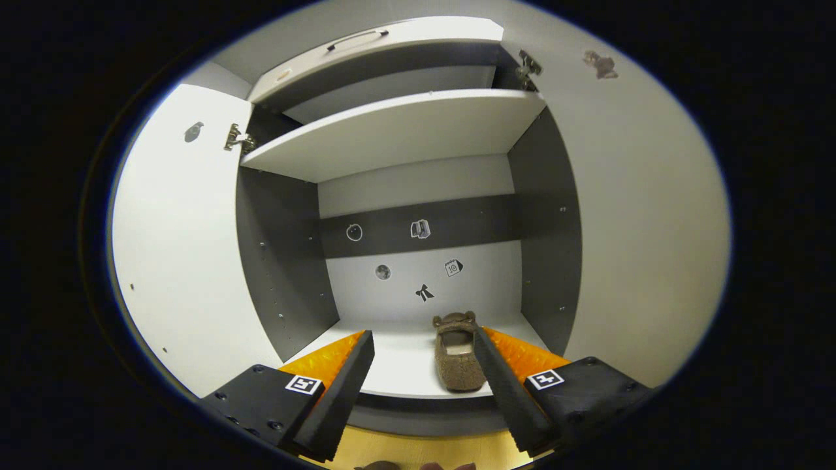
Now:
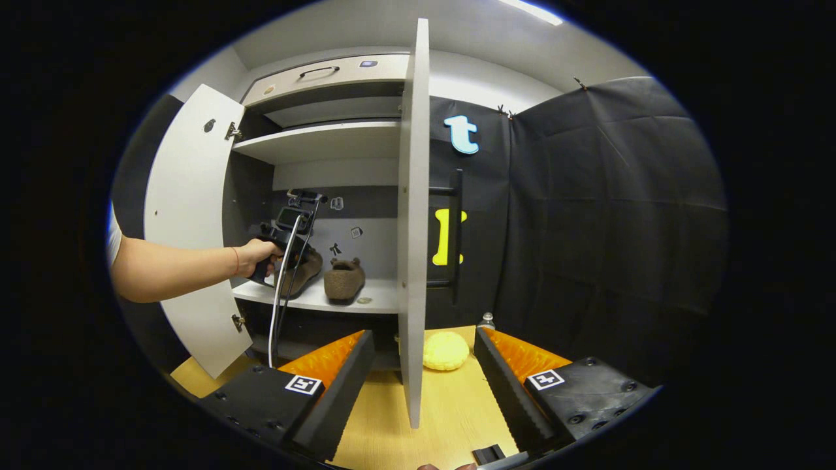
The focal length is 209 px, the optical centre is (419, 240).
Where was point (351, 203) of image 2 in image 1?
[440, 227]
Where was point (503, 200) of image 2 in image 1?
hidden
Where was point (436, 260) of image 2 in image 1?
hidden
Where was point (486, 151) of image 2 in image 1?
hidden
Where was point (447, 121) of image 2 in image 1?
hidden
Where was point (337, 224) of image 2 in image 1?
[423, 259]
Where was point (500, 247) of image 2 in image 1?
hidden
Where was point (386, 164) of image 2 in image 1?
[485, 164]
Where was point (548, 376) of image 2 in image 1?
on the gripper
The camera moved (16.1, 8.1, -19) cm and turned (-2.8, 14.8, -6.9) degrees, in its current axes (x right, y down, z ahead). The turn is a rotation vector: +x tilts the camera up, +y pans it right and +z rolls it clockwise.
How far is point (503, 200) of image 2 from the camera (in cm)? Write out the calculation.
Same point in image 1: hidden, so can't triangulate
Depth ≈ 108.9 cm
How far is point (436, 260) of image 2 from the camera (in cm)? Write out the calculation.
Same point in image 1: hidden, so can't triangulate
Depth ≈ 107.4 cm
